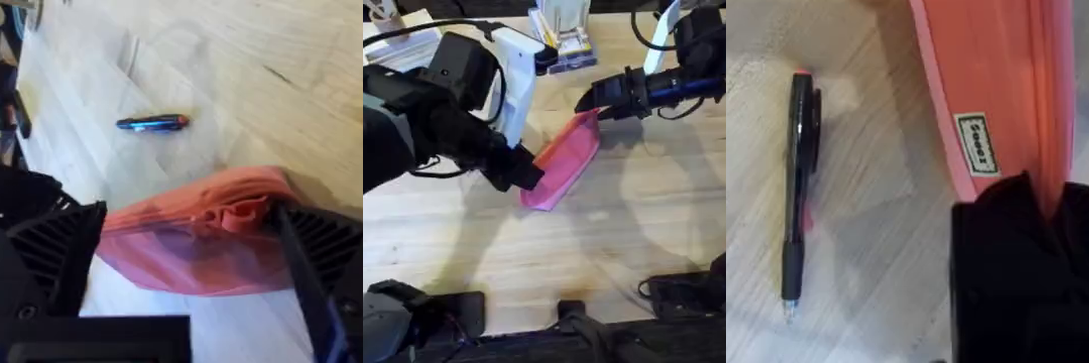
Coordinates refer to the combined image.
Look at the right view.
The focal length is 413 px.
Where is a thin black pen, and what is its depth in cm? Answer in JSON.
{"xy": [799, 199], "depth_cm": 23.0}
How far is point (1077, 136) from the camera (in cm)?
28.5
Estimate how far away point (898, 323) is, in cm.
26.7
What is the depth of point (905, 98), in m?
0.247
